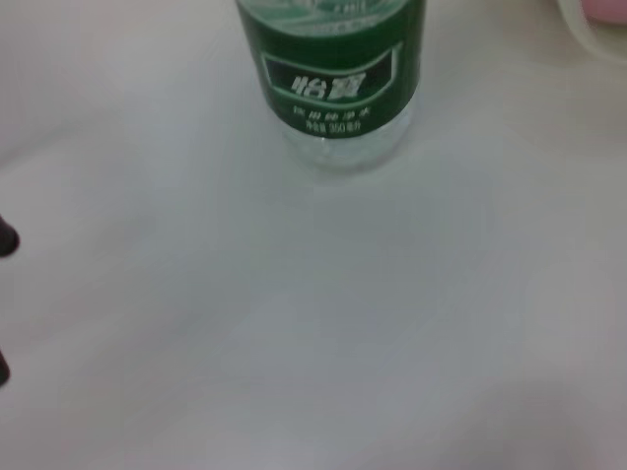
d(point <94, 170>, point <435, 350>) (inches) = 6
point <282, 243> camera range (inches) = 9
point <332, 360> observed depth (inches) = 8
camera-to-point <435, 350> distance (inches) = 8
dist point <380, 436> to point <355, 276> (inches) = 2
